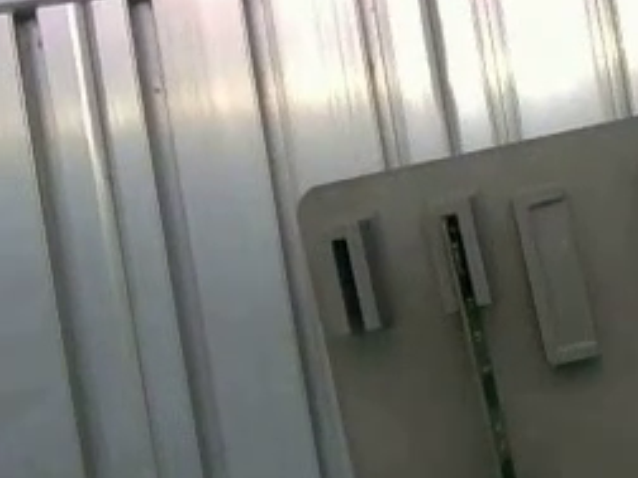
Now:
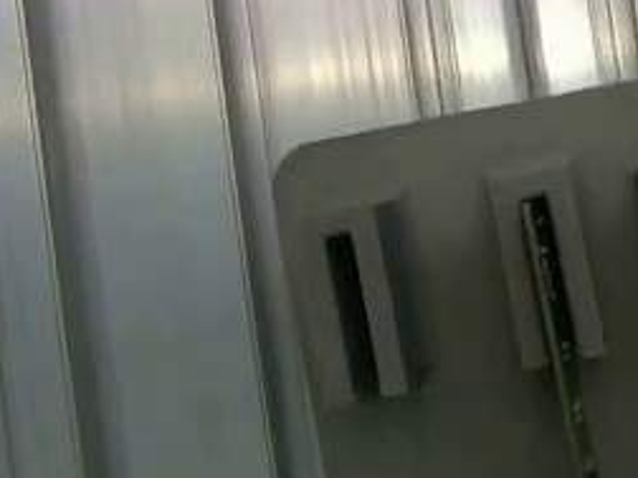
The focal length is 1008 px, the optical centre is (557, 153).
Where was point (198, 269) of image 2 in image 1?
[253, 259]
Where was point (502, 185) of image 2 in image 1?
[432, 208]
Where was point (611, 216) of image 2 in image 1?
[497, 222]
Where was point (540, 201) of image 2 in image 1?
[453, 218]
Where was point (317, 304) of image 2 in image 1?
[326, 277]
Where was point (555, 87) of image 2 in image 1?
[465, 144]
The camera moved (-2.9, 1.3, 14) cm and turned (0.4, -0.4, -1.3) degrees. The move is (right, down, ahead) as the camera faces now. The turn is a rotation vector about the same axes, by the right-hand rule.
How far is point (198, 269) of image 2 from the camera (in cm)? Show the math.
Same point in image 1: (253, 259)
Lens distortion: small
Corrected for the turn = (253, 259) rotated by (-0.4, 0.4, 1.3) degrees = (258, 259)
Parallax in x = 258 - 198 = 60 px
Pixels from centre = 258 - 557 = -299 px
Depth = (focal length * move right - pixels from centre * move ahead) / parallax = (1008 * (-2.9) - (-299) * 14) / 60 = (-2923.2 - (-4186)) / 60 = 1262.8 / 60 = 21.0 cm
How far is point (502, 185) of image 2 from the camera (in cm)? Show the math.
Same point in image 1: (432, 208)
Lens distortion: small
Corrected for the turn = (432, 208) rotated by (-0.4, 0.4, 1.3) degrees = (438, 212)
Parallax in x = 438 - 502 = -64 px
Pixels from centre = 438 - 557 = -119 px
Depth = (focal length * move right - pixels from centre * move ahead) / parallax = (1008 * (-2.9) - (-119) * 14) / (-64) = (-2923.2 - (-1666)) / (-64) = -1257.2 / (-64) = 19.6 cm
